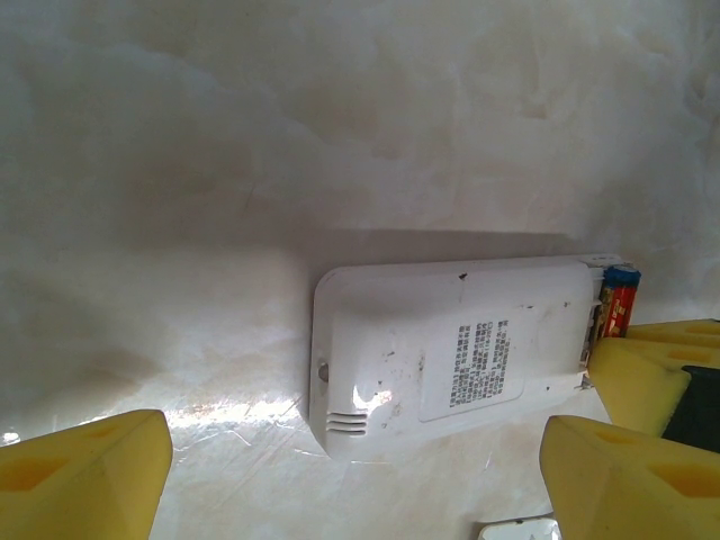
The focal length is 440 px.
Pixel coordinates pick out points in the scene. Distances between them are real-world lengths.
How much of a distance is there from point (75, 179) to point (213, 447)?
2.98 inches

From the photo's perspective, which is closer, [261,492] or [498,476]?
[261,492]

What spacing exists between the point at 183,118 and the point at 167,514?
0.10m

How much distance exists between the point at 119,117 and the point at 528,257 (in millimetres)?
126

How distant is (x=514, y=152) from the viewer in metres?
0.14

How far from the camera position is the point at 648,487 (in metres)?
0.06

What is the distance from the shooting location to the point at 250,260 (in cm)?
11.3

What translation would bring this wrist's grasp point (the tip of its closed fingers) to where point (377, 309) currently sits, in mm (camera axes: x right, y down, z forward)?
(5, -25, 18)

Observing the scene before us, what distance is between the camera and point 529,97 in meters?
0.14

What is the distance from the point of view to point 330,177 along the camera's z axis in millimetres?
117

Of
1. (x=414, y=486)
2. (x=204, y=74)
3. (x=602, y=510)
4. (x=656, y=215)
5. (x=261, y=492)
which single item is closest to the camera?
(x=602, y=510)

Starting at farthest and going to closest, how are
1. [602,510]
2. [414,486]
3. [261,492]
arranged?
[414,486] > [261,492] > [602,510]

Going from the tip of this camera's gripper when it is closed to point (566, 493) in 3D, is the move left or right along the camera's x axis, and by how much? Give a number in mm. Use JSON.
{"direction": "right", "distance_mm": 40}

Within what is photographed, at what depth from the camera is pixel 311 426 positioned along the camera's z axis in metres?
0.13

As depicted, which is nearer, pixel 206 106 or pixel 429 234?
pixel 206 106

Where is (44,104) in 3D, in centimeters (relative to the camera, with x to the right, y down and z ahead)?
(-6.2, -3.4, 8.7)

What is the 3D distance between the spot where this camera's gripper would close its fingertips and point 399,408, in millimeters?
31

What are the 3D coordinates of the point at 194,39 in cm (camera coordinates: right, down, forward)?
(-3.5, -5.1, 9.6)

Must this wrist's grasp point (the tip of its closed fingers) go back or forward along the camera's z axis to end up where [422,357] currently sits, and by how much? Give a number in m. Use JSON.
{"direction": "forward", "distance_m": 0.027}

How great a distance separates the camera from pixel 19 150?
8.7 cm

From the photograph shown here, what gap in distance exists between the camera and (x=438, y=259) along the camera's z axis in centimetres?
13.8

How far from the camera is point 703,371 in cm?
11.7

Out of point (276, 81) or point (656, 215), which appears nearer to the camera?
point (276, 81)

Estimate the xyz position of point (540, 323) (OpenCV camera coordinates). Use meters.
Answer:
(0.059, 0.016, 0.138)

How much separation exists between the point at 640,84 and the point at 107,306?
7.34 inches
